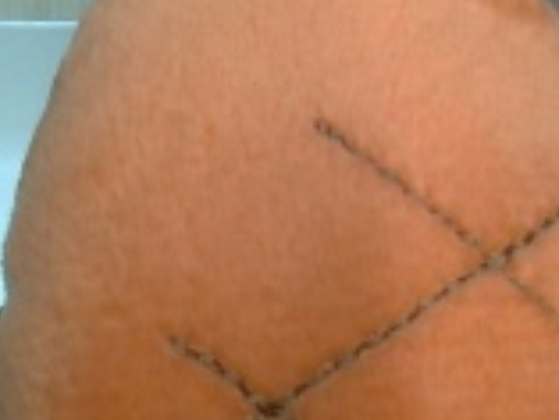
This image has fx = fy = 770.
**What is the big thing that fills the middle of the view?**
a fuzzy orange-brown item with dark stitching

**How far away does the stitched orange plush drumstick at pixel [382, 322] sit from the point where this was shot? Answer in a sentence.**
Seen from the camera, the stitched orange plush drumstick at pixel [382, 322] lies at a depth of 0.06 m.

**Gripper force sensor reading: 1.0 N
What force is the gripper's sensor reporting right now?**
The gripper's force sensor is reporting 1.0 N.

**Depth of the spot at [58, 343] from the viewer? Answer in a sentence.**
In camera coordinates, the spot at [58, 343] has a depth of 0.06 m.

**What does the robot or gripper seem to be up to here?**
It seems to be very close to a soft stitched item, perhaps to pick it up, though no grasp is visible.

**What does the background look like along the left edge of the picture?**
pale, bluish-white and smooth

